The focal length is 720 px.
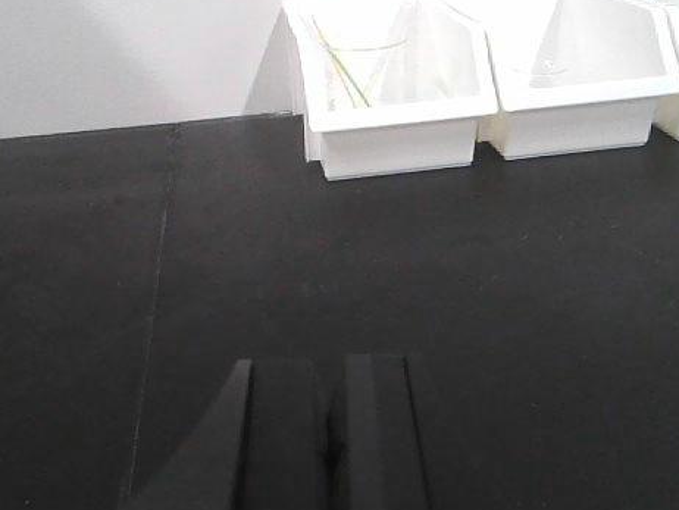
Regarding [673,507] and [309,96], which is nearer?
[673,507]

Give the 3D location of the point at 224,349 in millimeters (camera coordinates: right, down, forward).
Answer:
(-68, 55, 427)

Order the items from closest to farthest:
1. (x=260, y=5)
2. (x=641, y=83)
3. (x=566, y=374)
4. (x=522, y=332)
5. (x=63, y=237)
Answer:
(x=566, y=374) → (x=522, y=332) → (x=63, y=237) → (x=641, y=83) → (x=260, y=5)

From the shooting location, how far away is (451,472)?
0.287 ft

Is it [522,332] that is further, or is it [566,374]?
[522,332]

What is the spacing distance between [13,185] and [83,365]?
30.7cm

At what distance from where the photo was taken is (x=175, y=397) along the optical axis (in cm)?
39.1

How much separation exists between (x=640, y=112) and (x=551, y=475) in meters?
0.409

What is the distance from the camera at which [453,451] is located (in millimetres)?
92

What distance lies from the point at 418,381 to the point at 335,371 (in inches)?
11.84

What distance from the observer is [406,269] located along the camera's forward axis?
0.493m

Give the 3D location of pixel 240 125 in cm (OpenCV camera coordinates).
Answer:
(-10.6, -13.8, 77.0)

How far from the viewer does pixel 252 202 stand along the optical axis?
601 mm

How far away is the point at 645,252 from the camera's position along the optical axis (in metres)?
0.495

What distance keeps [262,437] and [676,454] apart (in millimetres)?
300

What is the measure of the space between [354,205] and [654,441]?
0.986 feet

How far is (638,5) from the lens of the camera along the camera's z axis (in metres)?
0.645

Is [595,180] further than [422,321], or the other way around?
[595,180]

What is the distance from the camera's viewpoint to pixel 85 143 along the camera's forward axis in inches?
29.49

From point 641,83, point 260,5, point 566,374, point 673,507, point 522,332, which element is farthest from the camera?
point 260,5

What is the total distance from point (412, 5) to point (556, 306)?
1.427ft

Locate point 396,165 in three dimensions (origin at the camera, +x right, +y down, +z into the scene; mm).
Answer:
(49, -78, 629)

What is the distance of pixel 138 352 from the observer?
42.8cm
